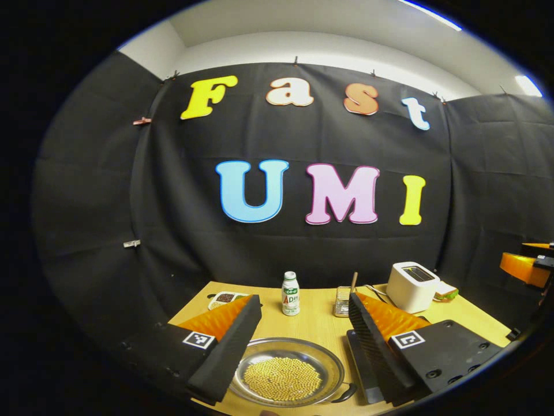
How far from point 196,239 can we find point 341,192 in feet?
2.446

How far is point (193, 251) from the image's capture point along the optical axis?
2.776 feet

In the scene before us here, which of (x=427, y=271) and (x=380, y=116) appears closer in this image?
(x=427, y=271)

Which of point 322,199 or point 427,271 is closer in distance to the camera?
point 427,271

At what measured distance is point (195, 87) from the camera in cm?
77.7

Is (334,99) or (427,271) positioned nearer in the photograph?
(427,271)

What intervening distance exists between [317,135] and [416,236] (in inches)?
32.04

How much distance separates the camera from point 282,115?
0.801 meters

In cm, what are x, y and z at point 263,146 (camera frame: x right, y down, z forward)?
(-7.1, -32.6, 82.3)

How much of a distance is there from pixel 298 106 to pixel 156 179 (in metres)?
0.834

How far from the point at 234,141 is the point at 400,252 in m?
1.069

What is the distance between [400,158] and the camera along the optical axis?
776 millimetres

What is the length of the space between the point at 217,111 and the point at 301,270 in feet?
3.278

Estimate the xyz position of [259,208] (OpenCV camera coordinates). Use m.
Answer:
(-0.079, 0.004, 0.849)

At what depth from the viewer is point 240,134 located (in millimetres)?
814

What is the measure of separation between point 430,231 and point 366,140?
0.698 meters

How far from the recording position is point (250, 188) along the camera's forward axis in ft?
2.759

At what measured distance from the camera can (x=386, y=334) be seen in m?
0.066

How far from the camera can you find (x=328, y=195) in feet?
2.713

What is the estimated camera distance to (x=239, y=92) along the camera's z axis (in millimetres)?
783

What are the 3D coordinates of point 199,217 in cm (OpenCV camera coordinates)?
(-38.1, 5.0, 84.5)
